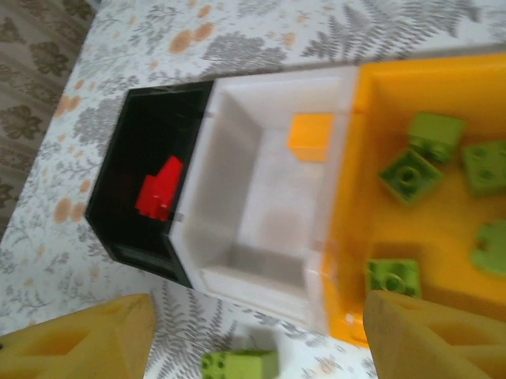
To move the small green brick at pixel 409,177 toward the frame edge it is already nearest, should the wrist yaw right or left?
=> left
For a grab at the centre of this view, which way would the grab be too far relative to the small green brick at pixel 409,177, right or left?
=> left
